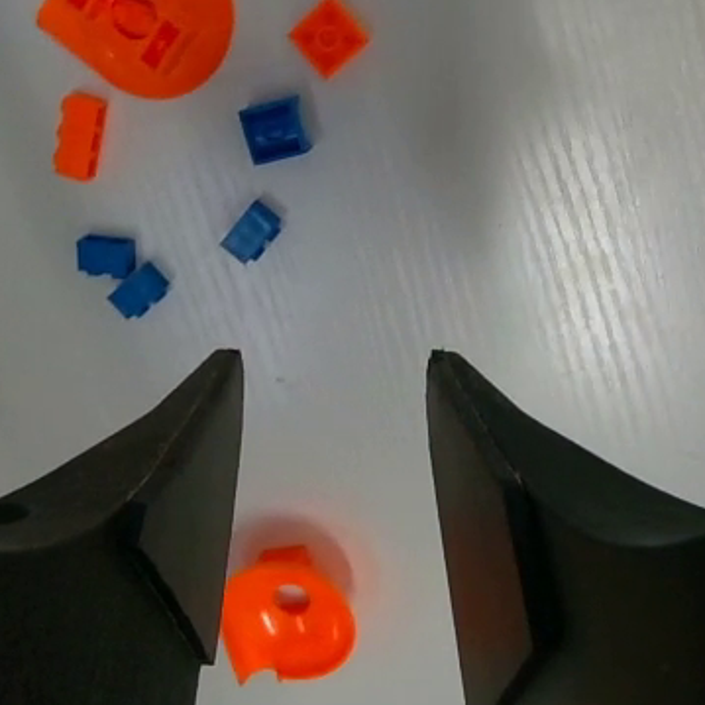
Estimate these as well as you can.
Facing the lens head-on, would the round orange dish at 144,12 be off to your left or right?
right
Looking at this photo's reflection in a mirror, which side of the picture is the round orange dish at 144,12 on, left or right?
right
